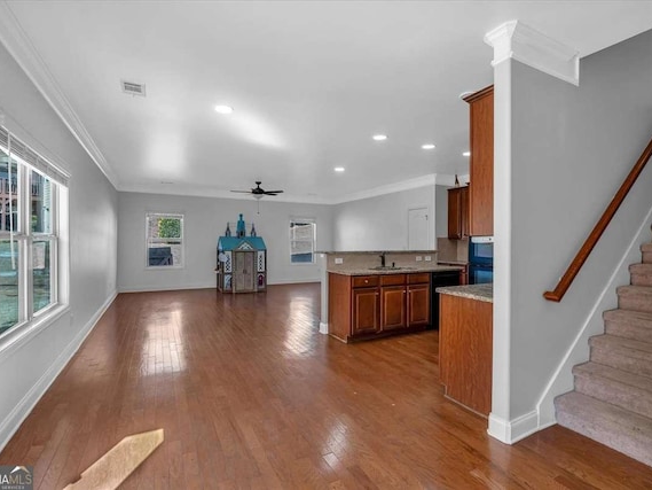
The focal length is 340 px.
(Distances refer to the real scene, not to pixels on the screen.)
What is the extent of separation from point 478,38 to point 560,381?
8.22 ft

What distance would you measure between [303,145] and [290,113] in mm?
1238

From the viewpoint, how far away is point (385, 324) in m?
4.50

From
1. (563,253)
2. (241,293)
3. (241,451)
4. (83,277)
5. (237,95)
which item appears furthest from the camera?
(241,293)

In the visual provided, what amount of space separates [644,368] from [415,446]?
1.71 meters

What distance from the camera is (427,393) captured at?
9.35ft

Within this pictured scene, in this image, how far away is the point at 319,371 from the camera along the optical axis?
3.34 m

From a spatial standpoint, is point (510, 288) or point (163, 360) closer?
point (510, 288)

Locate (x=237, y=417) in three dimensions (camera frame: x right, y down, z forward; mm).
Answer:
(-639, 1245, 2436)

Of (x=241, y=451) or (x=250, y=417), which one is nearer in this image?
(x=241, y=451)

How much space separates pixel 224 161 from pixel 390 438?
16.7ft

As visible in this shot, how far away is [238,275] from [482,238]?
6970 mm

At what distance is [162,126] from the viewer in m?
4.10

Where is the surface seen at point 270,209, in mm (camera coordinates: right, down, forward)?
(-1626, -1048, 9932)

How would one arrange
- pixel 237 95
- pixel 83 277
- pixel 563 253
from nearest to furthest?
pixel 563 253
pixel 237 95
pixel 83 277

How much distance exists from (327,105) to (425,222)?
431cm

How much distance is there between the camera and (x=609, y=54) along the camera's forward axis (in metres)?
2.65

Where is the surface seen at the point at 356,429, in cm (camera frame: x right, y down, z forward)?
(21, 125, 228)

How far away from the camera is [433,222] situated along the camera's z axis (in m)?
6.90

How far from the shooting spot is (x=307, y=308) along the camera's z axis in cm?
651

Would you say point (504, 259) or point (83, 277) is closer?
point (504, 259)

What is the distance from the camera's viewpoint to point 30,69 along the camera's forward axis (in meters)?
2.52

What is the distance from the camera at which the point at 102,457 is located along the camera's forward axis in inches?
78.0
